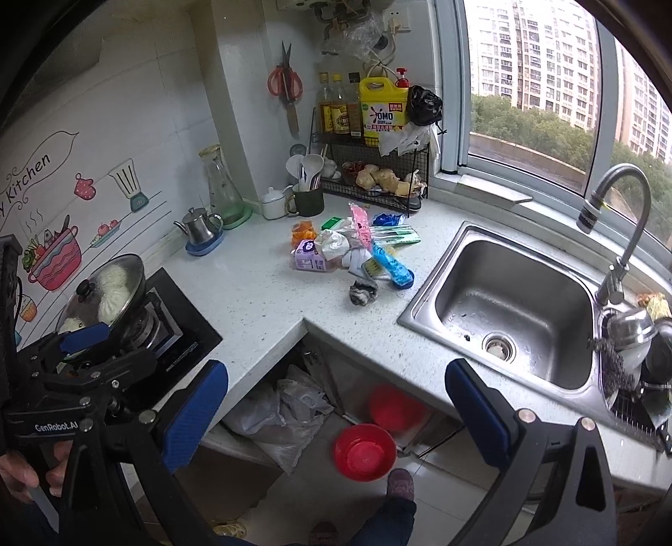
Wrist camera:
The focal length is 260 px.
Depth reading at the surface at column 548, row 225? Tell me briefly.
About 50.5 centimetres from the camera.

Depth reading at the surface at column 341, row 246? Tell me briefly.
About 48.5 centimetres from the camera.

Depth reading at the surface at column 139, row 193? Tell me briefly.
About 53.2 centimetres from the camera.

Depth reading at the surface at column 289, row 275? Tell me briefly.
About 54.4 centimetres from the camera.

Depth reading at the surface at column 172, row 137? Tell me briefly.
About 53.7 centimetres from the camera.

